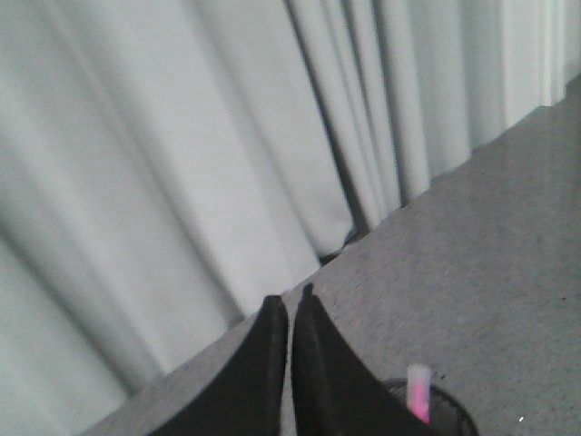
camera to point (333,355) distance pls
82 millimetres
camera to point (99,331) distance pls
466 millimetres
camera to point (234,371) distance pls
77 millimetres
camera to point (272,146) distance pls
547 millimetres
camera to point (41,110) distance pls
349 millimetres
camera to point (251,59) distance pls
494 millimetres
